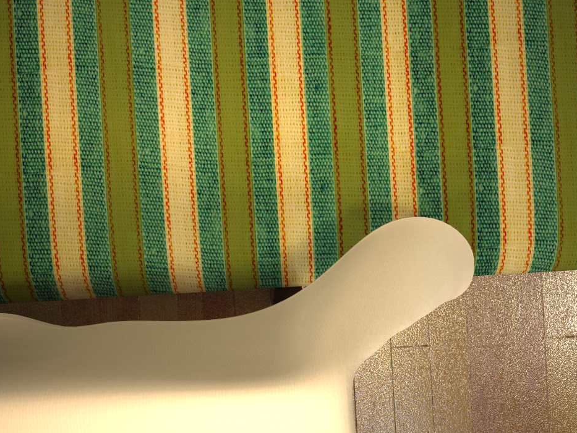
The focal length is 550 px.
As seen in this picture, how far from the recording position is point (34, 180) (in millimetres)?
920

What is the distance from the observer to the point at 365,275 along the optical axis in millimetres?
662

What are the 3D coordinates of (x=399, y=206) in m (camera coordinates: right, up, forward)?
(0.19, 0.02, 0.93)

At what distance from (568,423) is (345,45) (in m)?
1.01

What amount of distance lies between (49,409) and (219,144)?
0.52 m

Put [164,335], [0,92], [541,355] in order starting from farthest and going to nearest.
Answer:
[541,355], [0,92], [164,335]

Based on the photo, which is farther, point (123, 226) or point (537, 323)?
point (537, 323)

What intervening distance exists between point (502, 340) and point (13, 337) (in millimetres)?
1032

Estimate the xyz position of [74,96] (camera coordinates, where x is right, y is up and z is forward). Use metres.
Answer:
(-0.36, 0.20, 0.92)

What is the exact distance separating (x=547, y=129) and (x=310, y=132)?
0.40 meters

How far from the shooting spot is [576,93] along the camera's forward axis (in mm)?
929

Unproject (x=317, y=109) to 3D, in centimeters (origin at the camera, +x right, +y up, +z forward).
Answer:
(5, 18, 92)

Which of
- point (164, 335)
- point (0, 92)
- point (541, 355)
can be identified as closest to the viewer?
point (164, 335)

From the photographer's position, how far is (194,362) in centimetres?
59

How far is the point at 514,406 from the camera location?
1.28 meters

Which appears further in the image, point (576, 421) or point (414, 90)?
point (576, 421)

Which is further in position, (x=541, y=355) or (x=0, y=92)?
(x=541, y=355)

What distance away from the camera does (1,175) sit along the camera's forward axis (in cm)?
92

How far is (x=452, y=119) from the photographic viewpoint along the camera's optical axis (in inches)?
36.5

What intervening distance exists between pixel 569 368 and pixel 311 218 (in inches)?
31.0

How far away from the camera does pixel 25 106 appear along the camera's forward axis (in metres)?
0.92

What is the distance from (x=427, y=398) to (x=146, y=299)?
2.26ft

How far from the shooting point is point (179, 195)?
92 cm
